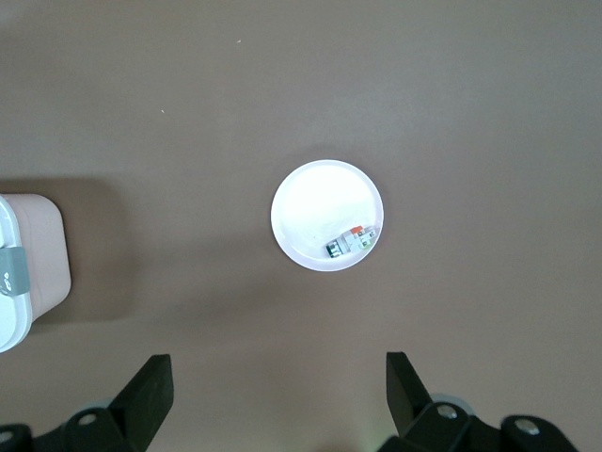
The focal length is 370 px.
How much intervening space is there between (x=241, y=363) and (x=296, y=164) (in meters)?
0.37

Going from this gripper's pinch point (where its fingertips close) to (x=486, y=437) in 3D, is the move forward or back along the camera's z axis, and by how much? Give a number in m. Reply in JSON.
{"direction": "back", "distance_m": 0.064}

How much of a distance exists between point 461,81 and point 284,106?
0.28 metres

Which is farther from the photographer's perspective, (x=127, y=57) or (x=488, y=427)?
(x=127, y=57)

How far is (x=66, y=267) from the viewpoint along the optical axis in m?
0.61

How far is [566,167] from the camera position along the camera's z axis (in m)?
0.59

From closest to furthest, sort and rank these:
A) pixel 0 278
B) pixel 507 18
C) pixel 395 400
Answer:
pixel 395 400 < pixel 0 278 < pixel 507 18

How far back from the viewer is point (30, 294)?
0.51 metres

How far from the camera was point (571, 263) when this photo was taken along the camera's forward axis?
61.7 cm

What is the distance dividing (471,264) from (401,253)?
12.3 cm

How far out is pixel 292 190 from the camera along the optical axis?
23.76 inches

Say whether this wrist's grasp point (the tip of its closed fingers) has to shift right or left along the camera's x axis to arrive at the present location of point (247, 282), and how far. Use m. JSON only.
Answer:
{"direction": "left", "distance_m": 0.085}

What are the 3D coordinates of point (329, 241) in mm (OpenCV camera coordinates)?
(45, 24, 616)

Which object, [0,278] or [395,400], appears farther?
[0,278]

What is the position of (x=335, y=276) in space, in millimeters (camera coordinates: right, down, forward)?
(55, 84, 628)

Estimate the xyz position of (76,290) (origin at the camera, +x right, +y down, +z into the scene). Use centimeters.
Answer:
(-40.3, 11.2, 64.2)

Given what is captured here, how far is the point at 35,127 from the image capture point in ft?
1.97

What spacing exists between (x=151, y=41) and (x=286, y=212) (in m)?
0.35

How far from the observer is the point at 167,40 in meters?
0.57

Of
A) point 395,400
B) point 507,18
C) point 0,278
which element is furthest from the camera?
point 507,18

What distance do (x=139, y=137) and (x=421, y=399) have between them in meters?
0.61

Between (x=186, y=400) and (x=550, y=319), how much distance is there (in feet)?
2.20

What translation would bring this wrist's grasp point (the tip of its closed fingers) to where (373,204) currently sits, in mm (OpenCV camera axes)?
(128, -97, 440)

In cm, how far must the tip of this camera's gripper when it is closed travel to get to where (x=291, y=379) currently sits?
54.0

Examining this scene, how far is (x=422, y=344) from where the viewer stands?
644 mm

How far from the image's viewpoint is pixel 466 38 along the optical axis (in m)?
0.57
